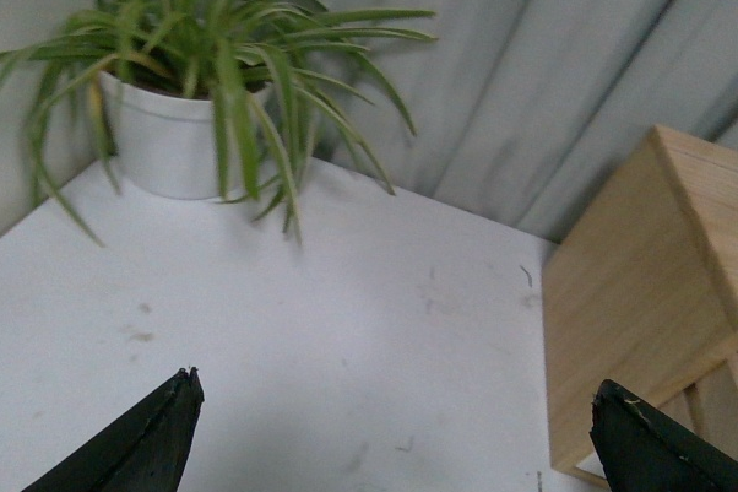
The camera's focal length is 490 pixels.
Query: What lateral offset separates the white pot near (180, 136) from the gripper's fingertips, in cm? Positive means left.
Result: +16.1
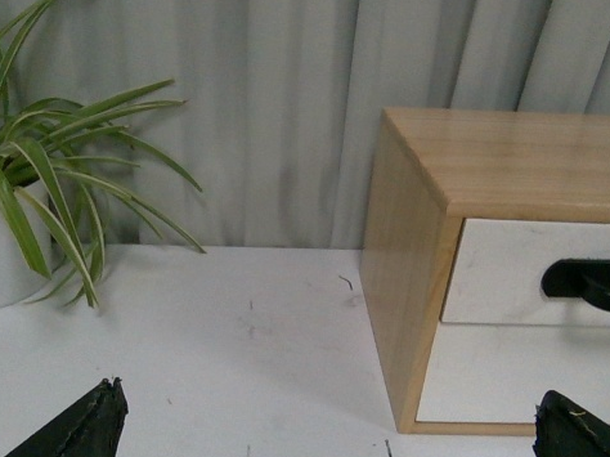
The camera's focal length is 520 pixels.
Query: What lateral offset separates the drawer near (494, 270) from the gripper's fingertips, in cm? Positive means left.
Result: -13.5
